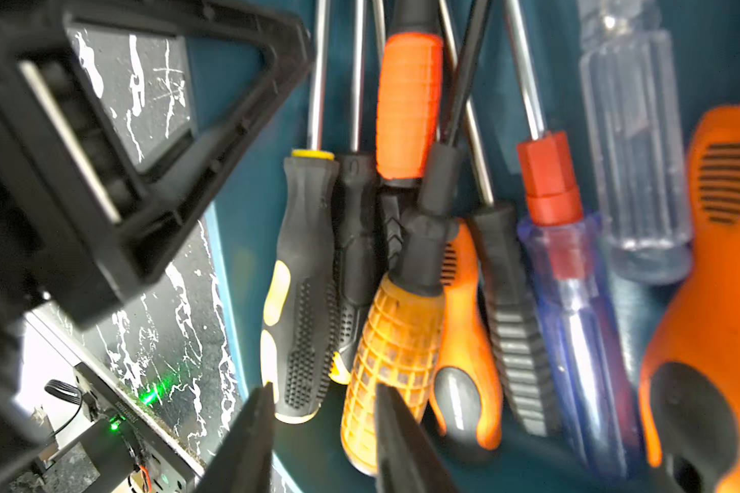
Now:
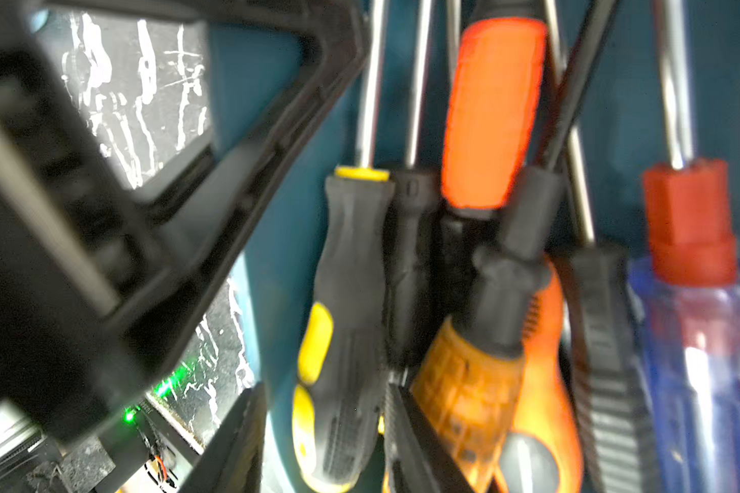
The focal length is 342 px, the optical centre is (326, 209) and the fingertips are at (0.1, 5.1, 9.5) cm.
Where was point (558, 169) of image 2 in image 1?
[455, 144]
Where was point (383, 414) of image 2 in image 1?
[334, 355]
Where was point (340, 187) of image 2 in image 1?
[294, 164]
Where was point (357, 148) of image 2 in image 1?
[308, 134]
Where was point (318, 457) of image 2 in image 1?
[281, 389]
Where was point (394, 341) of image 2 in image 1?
[346, 297]
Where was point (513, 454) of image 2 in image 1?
[445, 386]
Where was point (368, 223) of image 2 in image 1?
[317, 192]
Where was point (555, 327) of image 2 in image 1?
[471, 277]
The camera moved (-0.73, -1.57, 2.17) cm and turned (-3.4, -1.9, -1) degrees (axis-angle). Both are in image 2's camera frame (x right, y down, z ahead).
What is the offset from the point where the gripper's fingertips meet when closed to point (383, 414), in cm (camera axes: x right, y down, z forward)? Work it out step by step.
In image 1: (334, 355)
Lens distortion: small
Corrected for the turn = (334, 355) rotated by (3.4, 1.9, 1) degrees = (343, 332)
Disparity in y = 332 - 414 = -82 px
Pixels from centre = 332 - 209 = 123 px
Depth = (focal length * move down - pixels from centre * move ahead) / disparity = (342 * (-1.57) - 123 * 2.17) / (-82) = (-536.94 - 266.91) / (-82) = -803.85 / (-82) = 9.8 cm
Right of the camera ≈ 1.6 cm
Down from the camera ≈ 5.5 cm
Offset = (right, down, depth) - fingertips = (1.6, 5.5, 9.8) - (0.1, 5.1, 9.5) = (1.5, 0.4, 0.3) cm
If I closed now, would that point be between the fingertips? yes
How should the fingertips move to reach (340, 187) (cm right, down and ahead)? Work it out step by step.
In image 1: (294, 164)
Lens distortion: small
Corrected for the turn = (294, 164) rotated by (3.4, 1.9, 1) degrees = (306, 143)
Disparity in y = 143 - 187 = -44 px
Pixels from centre = 143 - 209 = -66 px
Depth = (focal length * move down - pixels from centre * move ahead) / disparity = (342 * (-1.57) - (-66) * 2.17) / (-44) = (-536.94 - (-143.22)) / (-44) = -393.72 / (-44) = 8.9 cm
Right of the camera = (x - centre x) * depth / focal length = (340 - 326) * 8.9 / 342 = 0.4 cm
Down from the camera = (y - centre y) * depth / focal length = (187 - 209) * 8.9 / 342 = -0.6 cm
Offset = (right, down, depth) - fingertips = (0.4, -0.6, 8.9) - (0.1, 5.1, 9.5) = (0.3, -5.7, -0.6) cm
If I closed now, would that point be between the fingertips? no
